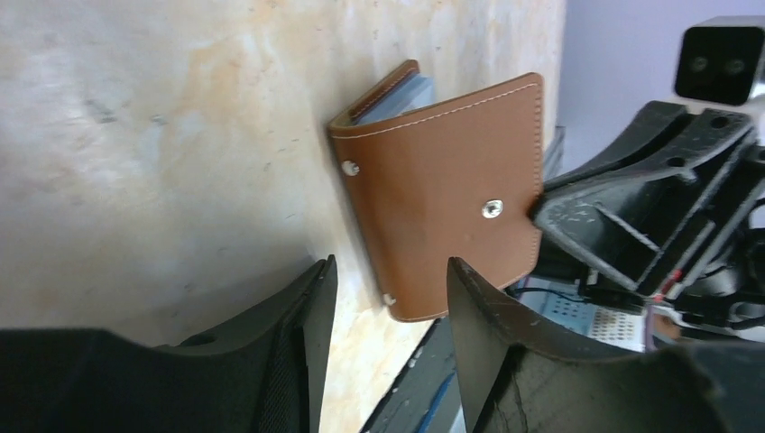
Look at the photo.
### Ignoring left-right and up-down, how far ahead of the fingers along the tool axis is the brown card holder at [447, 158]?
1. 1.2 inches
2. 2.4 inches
1. 1.2 inches

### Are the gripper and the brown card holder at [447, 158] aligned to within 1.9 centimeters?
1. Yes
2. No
2. No

